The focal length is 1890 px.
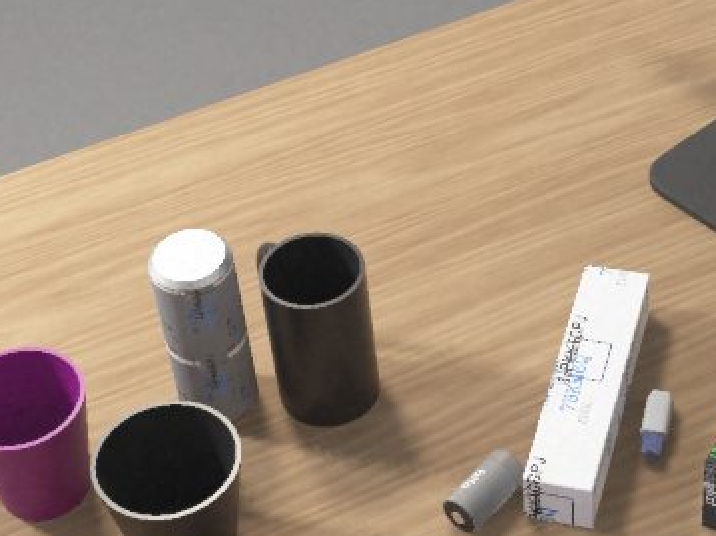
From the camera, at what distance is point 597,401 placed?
1.170 m

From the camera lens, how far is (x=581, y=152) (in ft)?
4.559

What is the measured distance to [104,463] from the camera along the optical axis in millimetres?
1126

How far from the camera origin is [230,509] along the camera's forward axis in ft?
3.651

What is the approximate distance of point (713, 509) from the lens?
1.124 m

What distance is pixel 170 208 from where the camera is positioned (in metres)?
1.387

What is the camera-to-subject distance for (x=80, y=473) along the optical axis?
1178 mm
